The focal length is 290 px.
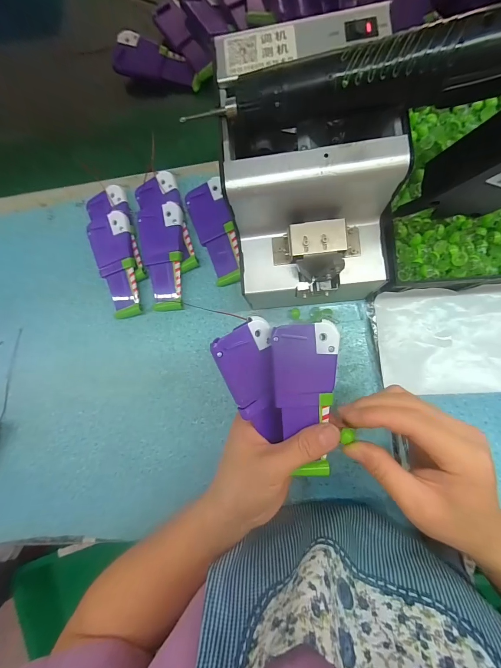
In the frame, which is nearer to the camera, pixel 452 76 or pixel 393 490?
pixel 452 76

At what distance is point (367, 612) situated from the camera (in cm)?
20.0

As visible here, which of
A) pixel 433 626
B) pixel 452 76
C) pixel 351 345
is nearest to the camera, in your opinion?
pixel 452 76

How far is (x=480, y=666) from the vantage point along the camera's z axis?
17.2 centimetres

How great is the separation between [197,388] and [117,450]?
0.12m

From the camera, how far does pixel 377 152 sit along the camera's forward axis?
18.7cm

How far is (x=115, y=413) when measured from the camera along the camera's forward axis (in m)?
0.35

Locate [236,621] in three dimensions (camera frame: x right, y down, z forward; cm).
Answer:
(-1.0, 19.7, 19.8)

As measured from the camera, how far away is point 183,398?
33.7cm

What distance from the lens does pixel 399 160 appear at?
7.34 inches

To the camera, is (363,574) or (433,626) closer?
(433,626)

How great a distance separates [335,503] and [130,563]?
0.677ft

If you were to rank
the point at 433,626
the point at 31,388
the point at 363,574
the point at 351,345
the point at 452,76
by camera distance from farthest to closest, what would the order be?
the point at 31,388
the point at 351,345
the point at 363,574
the point at 433,626
the point at 452,76

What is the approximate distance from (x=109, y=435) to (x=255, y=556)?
216 mm

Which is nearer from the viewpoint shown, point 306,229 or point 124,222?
point 306,229

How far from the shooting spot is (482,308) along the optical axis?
0.30 metres

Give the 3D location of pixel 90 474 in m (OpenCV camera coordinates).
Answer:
(-0.191, 0.167, 0.345)

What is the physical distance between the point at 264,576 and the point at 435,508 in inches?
5.40

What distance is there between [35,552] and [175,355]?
595 millimetres

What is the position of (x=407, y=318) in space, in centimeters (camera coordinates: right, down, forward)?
(16.7, -1.7, 31.0)

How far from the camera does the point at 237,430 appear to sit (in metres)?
0.24

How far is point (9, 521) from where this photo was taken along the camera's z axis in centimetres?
35.0
